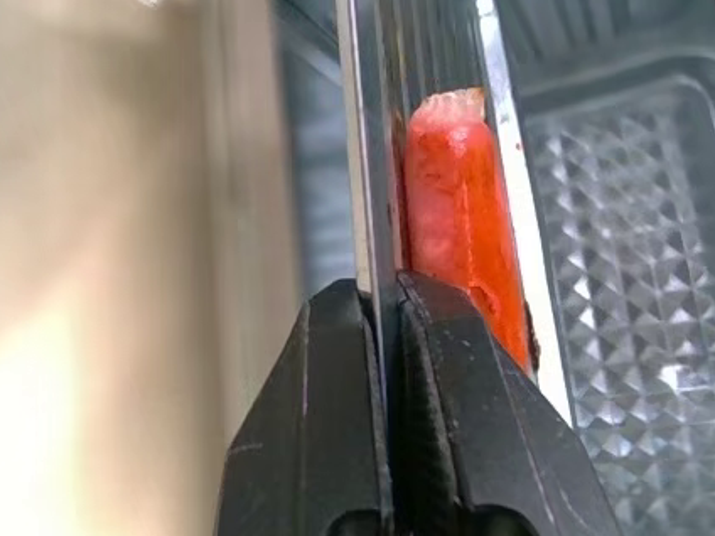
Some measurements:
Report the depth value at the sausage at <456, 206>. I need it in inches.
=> 4.2in
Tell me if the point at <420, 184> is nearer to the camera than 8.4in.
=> yes
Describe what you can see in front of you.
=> Two dark gripper fingers are pinched on a thin, shiny metal edge. Beside it, a glossy reddish-orange, sausage-like piece with a paler end rests against metal. On the right is a grey surface with a raised diamond pattern, and on the left is a blurry tan area.
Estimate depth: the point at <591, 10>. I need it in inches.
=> 10.3in
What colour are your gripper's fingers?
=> Your gripper's fingers are black.
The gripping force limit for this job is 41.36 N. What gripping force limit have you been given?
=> 41.36 N
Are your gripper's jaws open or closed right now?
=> They look closed, pinched around a thin metal edge.
